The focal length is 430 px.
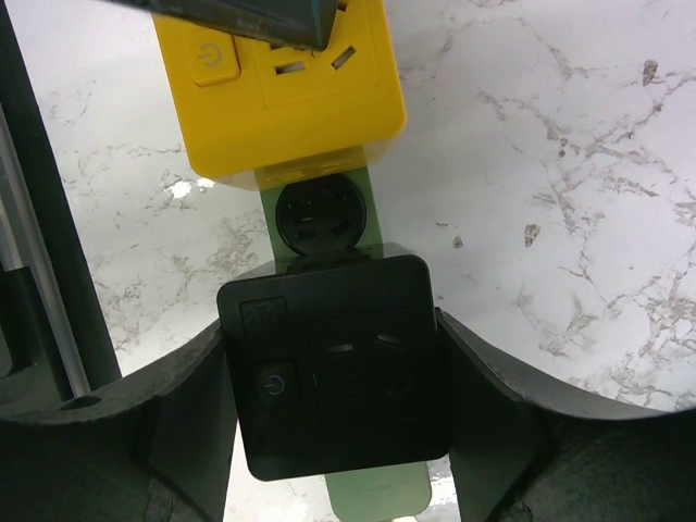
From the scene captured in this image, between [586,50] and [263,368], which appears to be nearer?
[263,368]

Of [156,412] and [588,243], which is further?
[588,243]

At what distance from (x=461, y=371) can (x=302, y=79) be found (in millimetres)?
85

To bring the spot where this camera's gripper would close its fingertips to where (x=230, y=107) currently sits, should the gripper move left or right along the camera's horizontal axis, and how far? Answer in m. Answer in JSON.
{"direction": "left", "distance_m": 0.028}

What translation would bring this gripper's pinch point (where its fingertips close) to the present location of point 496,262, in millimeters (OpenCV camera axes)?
(72, -20, 50)

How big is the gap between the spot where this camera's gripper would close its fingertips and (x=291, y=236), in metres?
0.039

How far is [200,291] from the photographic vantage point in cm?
21.3

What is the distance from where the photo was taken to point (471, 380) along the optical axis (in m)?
0.100

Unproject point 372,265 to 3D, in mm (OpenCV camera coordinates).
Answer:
(7, 1, 114)

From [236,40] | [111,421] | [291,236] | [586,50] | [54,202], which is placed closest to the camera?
[111,421]

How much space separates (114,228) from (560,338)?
0.739 feet

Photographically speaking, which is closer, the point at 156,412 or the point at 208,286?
the point at 156,412

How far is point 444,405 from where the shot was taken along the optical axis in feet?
0.386

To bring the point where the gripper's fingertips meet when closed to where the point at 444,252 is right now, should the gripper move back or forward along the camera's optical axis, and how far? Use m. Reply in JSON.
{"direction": "forward", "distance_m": 0.052}

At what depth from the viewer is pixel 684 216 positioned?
0.623 feet

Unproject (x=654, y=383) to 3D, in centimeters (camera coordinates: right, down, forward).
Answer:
(14.6, 5.8, 20.0)

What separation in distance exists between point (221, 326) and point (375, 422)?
0.051 meters

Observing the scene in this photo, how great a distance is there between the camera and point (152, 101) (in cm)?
20.3

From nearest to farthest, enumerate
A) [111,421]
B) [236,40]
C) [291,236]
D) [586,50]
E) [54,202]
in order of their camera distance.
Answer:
[111,421] → [236,40] → [291,236] → [586,50] → [54,202]

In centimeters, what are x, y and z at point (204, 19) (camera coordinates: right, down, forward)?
(-2.3, -3.9, 6.7)

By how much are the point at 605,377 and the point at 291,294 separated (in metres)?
0.169

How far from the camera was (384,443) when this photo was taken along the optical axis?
4.70 inches

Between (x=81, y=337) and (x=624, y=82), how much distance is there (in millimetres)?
296

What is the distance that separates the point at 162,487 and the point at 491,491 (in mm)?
65

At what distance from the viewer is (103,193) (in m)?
0.211

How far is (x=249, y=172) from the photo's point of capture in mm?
116

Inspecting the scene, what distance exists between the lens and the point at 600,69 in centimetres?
18.5
